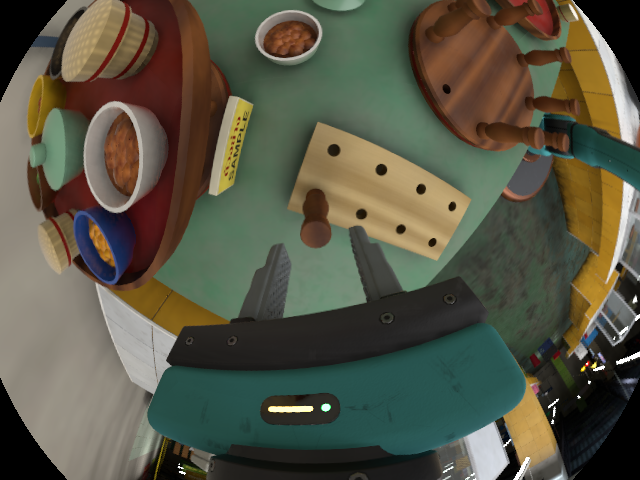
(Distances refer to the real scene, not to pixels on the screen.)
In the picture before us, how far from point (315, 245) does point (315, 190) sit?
10.2cm

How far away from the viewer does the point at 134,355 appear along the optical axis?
0.460 metres

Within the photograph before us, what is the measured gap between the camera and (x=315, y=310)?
40.1 centimetres

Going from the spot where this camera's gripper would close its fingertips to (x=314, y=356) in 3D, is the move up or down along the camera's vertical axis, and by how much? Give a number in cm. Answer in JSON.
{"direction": "down", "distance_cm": 2.6}

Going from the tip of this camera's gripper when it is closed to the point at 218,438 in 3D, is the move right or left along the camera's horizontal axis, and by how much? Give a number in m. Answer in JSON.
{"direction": "left", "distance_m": 0.024}

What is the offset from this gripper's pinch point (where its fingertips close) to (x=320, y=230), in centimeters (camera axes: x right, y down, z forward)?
(0.1, -1.3, 1.6)

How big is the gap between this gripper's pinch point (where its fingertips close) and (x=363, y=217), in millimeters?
153

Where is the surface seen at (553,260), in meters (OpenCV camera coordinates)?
(2.757, 0.242, 1.352)

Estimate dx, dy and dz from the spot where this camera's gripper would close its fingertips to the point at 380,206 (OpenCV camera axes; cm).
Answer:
(8.3, -5.0, 12.3)

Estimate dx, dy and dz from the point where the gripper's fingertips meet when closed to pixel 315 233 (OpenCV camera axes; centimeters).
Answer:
(-0.3, -1.0, 1.8)

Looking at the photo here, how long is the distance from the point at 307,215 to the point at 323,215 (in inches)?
0.74

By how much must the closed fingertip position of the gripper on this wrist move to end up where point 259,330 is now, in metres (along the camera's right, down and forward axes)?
(-0.019, 0.025, -0.089)

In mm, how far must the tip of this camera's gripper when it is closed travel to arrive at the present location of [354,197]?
139

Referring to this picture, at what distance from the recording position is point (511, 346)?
218.0 centimetres

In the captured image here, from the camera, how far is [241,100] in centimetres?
18.9

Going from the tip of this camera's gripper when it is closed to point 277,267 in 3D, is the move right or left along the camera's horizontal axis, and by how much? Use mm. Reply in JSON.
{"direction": "left", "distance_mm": 25}

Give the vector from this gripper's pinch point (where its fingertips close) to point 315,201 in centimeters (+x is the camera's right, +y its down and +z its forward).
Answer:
(-0.4, -4.4, 6.0)

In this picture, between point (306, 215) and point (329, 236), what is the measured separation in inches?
1.56

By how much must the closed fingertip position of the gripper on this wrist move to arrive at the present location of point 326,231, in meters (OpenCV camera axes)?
(0.006, -0.012, 0.017)

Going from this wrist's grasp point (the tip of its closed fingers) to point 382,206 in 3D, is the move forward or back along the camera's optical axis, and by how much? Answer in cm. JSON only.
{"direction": "forward", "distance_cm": 12.3}
